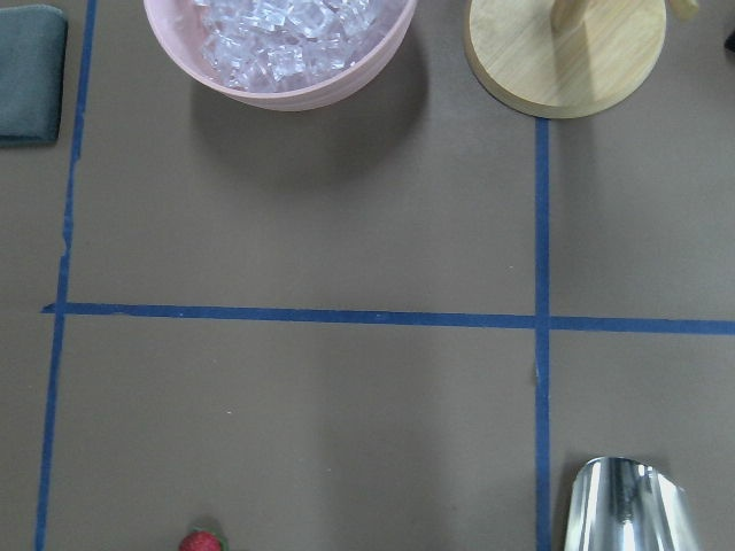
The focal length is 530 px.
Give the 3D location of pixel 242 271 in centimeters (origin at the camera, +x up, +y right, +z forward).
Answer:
(0.2, -10.4, 44.3)

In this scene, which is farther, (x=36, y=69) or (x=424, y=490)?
(x=36, y=69)

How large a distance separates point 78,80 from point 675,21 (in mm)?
514

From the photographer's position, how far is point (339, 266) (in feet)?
1.415

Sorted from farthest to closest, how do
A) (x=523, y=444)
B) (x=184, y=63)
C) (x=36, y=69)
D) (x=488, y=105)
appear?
1. (x=36, y=69)
2. (x=488, y=105)
3. (x=523, y=444)
4. (x=184, y=63)

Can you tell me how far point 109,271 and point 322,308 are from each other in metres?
0.192

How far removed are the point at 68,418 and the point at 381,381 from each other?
0.272 metres

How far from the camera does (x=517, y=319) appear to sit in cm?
40.6

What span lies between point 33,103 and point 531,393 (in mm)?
497

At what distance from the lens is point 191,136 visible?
1.520 ft

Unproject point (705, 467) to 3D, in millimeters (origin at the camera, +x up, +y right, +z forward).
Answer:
(-139, 241, 377)

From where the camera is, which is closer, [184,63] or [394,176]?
[184,63]

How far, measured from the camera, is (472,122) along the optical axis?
429mm

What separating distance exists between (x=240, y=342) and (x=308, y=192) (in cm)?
13.7

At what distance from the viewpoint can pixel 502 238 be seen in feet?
1.360

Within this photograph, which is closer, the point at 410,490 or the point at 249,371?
the point at 410,490

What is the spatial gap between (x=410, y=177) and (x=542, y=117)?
11.4 cm

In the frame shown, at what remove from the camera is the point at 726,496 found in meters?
0.373

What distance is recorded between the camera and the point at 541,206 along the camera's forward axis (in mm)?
413

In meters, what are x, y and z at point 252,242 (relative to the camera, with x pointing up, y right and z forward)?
(0.026, -0.097, 0.444)

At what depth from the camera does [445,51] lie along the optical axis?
1.439ft

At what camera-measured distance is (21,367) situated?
18.23 inches

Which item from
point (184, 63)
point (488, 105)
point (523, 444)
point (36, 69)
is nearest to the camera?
point (184, 63)
